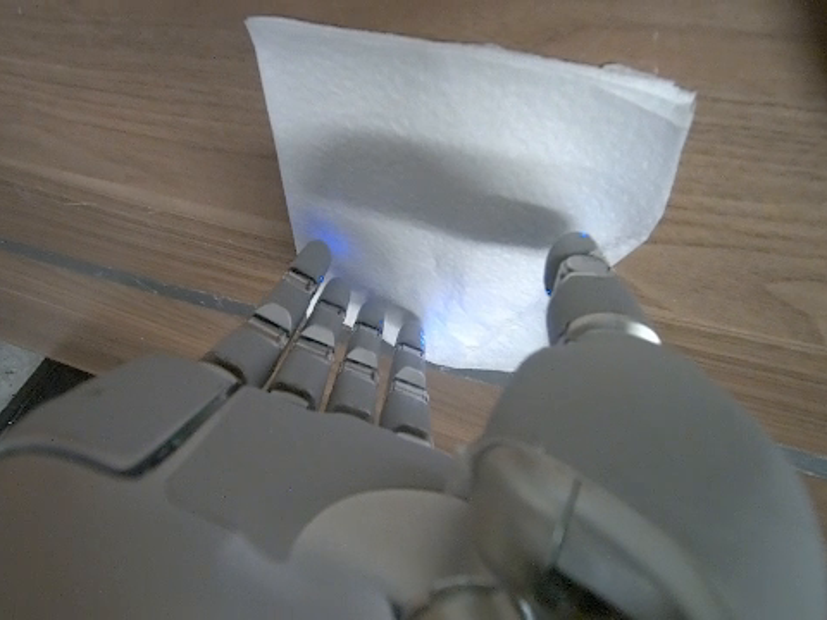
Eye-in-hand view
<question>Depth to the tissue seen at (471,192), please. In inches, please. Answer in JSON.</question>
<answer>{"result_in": 5.8}</answer>
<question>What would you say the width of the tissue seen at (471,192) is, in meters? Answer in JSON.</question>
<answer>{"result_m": 0.148}</answer>
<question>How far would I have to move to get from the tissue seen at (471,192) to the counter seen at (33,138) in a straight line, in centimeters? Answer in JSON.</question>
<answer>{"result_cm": 24.1}</answer>
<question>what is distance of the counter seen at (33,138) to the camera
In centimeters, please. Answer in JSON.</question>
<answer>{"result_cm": 21.2}</answer>
